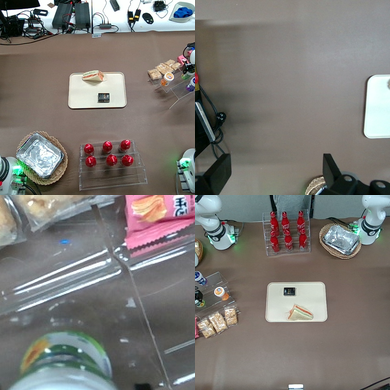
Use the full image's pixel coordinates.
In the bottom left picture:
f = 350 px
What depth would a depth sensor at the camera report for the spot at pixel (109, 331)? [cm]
29.1
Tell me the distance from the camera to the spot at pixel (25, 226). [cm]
27.0
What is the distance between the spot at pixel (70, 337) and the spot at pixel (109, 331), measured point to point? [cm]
9.9
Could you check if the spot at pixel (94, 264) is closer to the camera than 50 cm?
yes
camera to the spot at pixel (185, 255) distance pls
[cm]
28.7
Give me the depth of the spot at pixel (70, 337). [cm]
19.5
